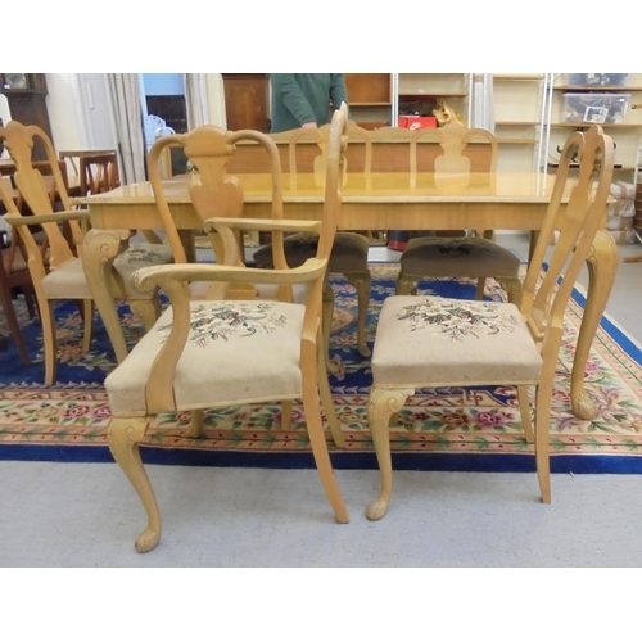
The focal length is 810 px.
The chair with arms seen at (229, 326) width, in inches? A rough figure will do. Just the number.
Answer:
19
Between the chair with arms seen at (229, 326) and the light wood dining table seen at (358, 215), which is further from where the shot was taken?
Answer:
light wood dining table
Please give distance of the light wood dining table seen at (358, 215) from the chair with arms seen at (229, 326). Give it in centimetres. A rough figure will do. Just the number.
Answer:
59
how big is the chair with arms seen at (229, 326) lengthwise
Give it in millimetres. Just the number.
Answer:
1179
